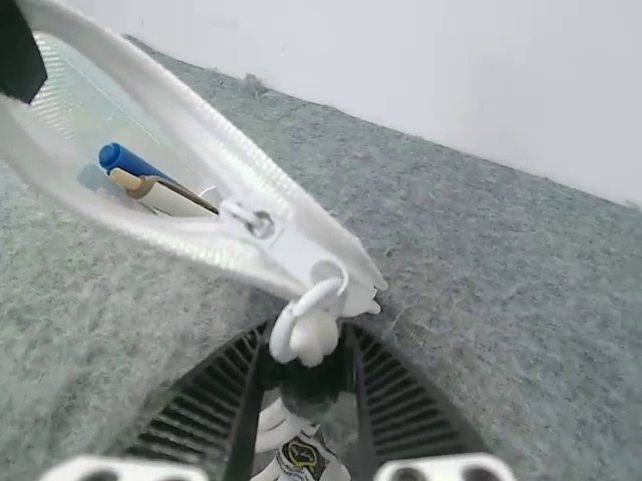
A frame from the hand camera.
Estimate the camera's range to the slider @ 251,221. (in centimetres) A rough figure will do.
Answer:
11 cm
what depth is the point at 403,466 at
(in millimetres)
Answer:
79 mm
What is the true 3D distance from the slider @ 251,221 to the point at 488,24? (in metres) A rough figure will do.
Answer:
0.33 m
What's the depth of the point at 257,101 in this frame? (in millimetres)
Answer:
448 mm
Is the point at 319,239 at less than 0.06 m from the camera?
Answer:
No
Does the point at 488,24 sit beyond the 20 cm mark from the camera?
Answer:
Yes
